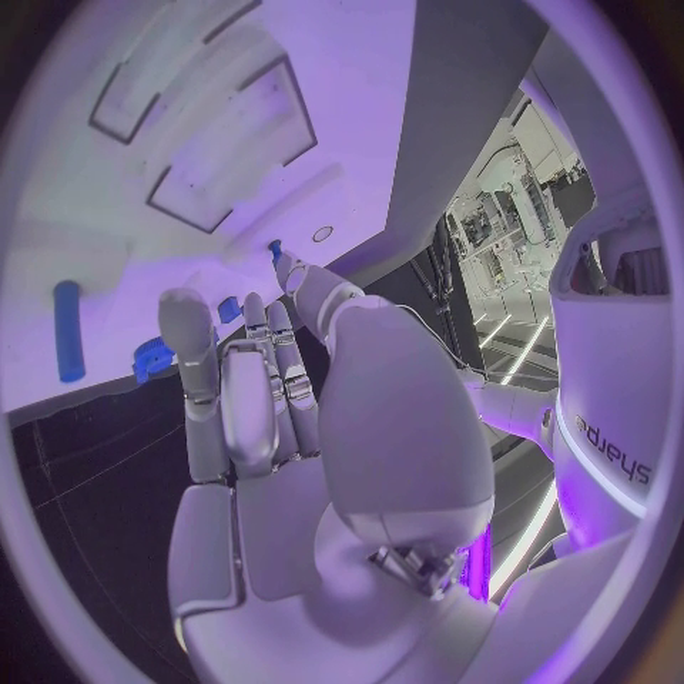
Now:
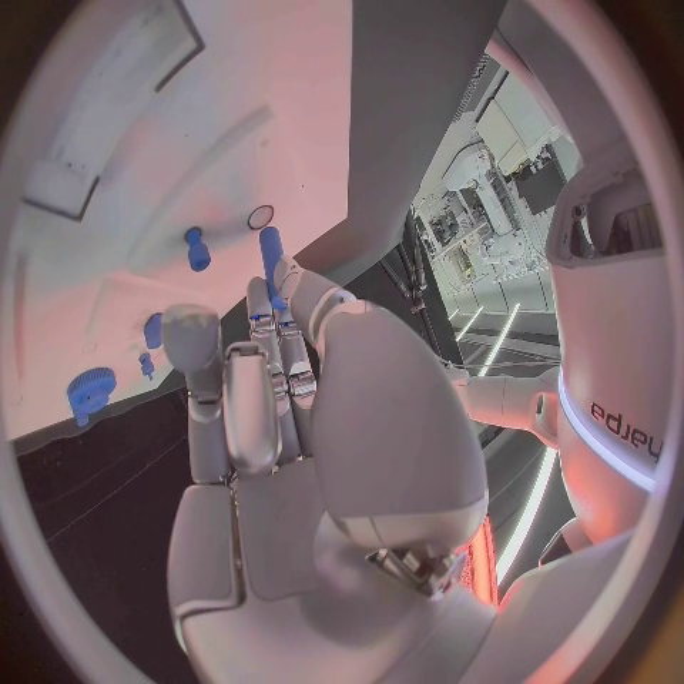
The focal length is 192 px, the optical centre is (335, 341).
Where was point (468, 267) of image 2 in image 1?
[498, 272]
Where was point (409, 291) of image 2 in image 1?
[436, 292]
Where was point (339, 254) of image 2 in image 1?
[375, 256]
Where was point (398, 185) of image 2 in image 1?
[429, 204]
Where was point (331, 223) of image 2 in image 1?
[371, 234]
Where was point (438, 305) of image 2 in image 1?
[464, 309]
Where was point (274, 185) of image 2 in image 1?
[335, 213]
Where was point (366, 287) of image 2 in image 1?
[393, 285]
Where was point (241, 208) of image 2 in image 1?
[310, 228]
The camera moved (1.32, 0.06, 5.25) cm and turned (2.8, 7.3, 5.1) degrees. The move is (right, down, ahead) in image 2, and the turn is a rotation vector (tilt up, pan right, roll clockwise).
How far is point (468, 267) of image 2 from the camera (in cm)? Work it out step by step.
Match in image 1: (498, 272)
Lens distortion: too large to triangulate
Depth by eye: about 294.2 cm
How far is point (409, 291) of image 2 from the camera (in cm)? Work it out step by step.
Match in image 1: (436, 292)
Lens distortion: too large to triangulate
Depth by eye: about 64.1 cm
